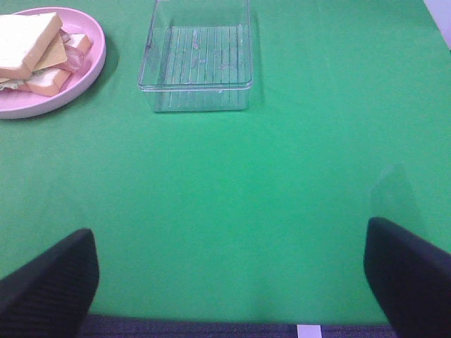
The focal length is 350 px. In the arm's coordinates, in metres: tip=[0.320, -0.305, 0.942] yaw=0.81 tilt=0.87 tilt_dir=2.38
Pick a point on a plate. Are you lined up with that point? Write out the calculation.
Plate: pixel (17, 105)
Going straight down, the gripper lands at: (217, 310)
Error right in the picture: about -0.252 m
Error up in the picture: about 0.241 m
Picture right, in the arm's axes = (cos(yaw), sin(yaw)) = (cos(0.81), sin(0.81)) = (0.689, 0.724)
Picture up, in the arm's axes = (-sin(yaw), cos(yaw)) = (-0.724, 0.689)
Move = error right * picture right + error up * picture up = -0.252 * (0.689, 0.724) + 0.241 * (-0.724, 0.689) = (-0.348, -0.016) m
Goal = tip + move = (0.320, -0.305) + (-0.348, -0.016) = (-0.028, -0.321) m
Distance to move = sqrt((-0.348)^2 + (-0.016)^2) = 0.348 m
Lined up (within 0.02 m)? 0.348 >= 0.02, so no
